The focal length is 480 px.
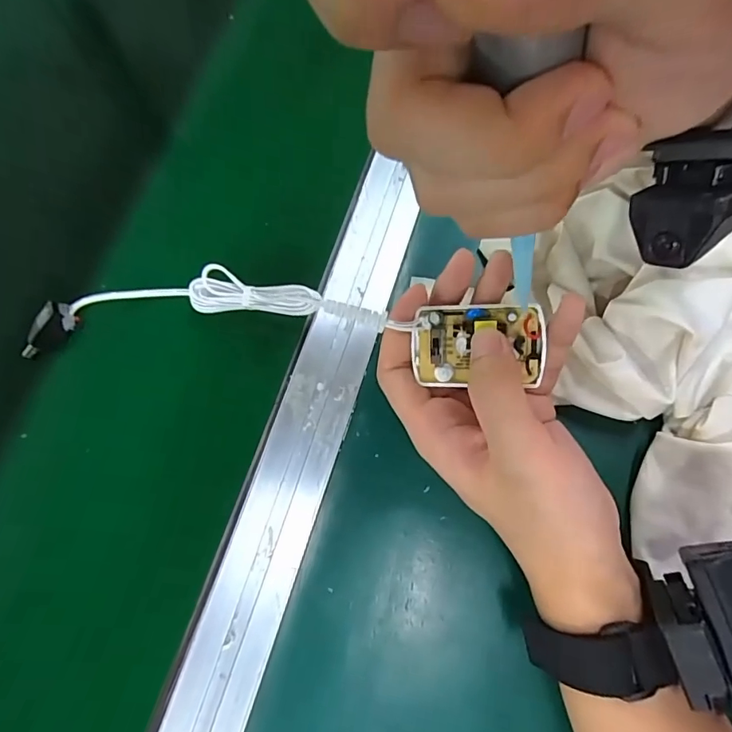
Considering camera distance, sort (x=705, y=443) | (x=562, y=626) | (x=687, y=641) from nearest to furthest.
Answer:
(x=687, y=641)
(x=562, y=626)
(x=705, y=443)

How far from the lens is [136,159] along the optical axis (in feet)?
2.001

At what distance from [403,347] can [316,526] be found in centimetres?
10.9

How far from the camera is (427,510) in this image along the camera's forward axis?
0.264 m

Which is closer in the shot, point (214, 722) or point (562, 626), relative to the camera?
point (562, 626)

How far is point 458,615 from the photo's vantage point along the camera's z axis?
0.813 feet

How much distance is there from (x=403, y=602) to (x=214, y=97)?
0.707 metres

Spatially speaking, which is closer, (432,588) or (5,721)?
(432,588)

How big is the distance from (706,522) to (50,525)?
0.673m

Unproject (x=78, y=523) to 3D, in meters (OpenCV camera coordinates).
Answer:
(-0.366, 0.200, 0.608)

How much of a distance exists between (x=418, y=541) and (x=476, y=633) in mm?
53

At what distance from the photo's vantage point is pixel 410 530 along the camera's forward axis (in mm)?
262

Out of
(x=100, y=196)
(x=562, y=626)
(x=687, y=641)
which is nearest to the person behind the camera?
(x=687, y=641)

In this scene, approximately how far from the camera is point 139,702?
708 mm

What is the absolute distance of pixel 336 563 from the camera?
0.254 meters

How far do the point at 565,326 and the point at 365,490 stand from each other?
0.444ft

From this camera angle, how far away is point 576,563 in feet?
0.615

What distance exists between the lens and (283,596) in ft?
0.814

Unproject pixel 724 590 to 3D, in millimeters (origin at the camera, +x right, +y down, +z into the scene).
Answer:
(132, 82, 176)

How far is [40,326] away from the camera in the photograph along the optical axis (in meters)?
0.287

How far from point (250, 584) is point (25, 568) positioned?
0.476 meters

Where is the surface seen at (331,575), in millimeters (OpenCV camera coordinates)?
(-18, 110, 252)

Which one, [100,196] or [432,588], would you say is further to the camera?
[100,196]
